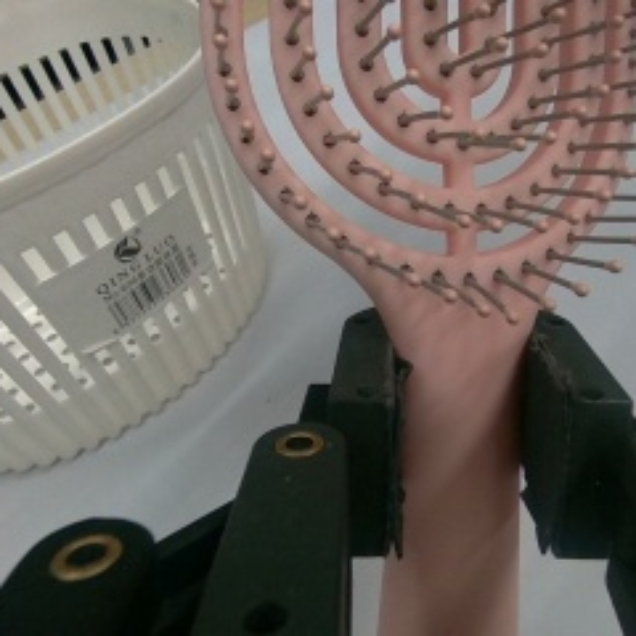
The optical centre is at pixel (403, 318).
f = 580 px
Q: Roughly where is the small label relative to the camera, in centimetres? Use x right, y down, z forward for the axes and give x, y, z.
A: -8.3, -0.6, 15.7
